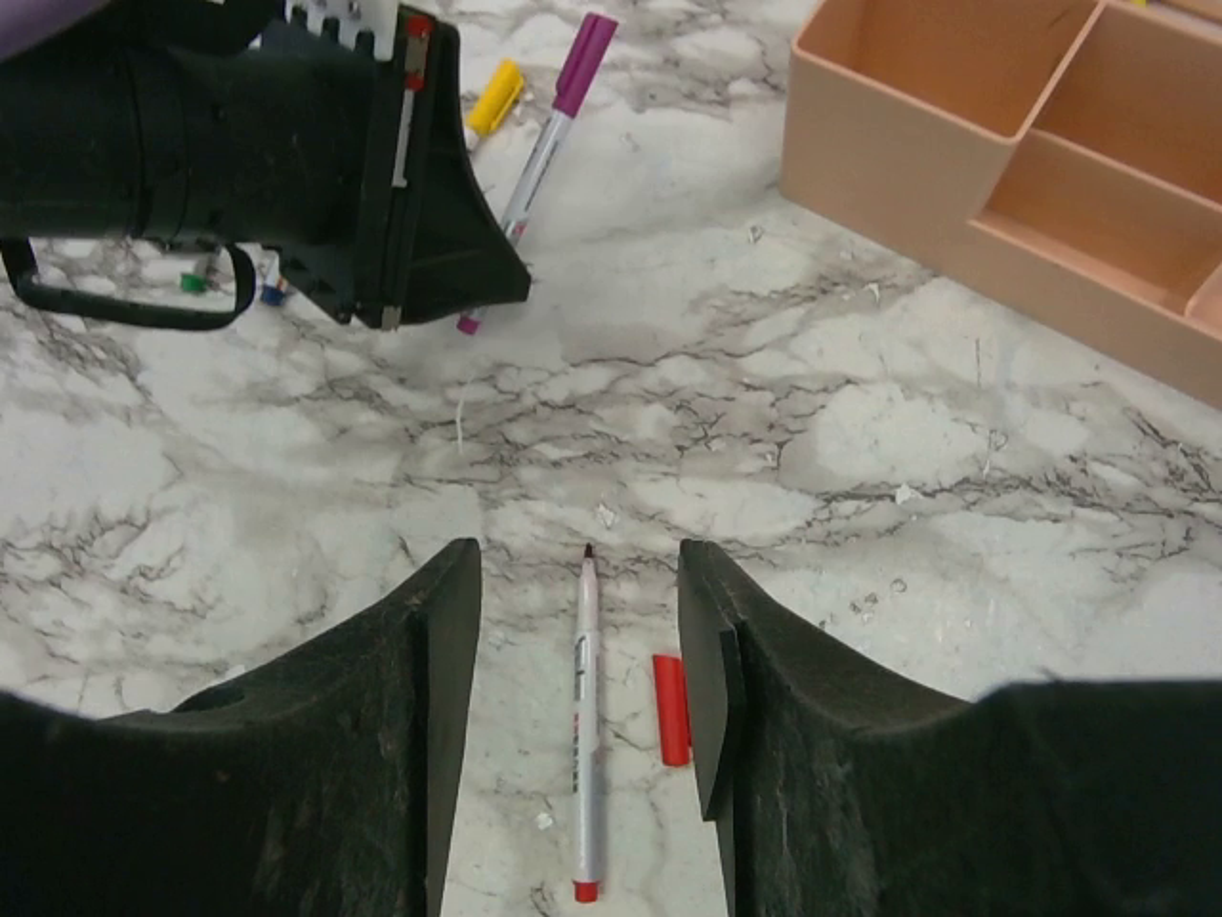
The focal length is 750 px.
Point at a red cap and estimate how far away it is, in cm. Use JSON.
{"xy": [669, 711], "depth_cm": 28.9}
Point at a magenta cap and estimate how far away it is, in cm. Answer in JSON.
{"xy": [587, 52], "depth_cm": 29.6}
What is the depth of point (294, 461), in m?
0.348
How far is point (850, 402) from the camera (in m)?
0.315
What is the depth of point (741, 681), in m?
0.083
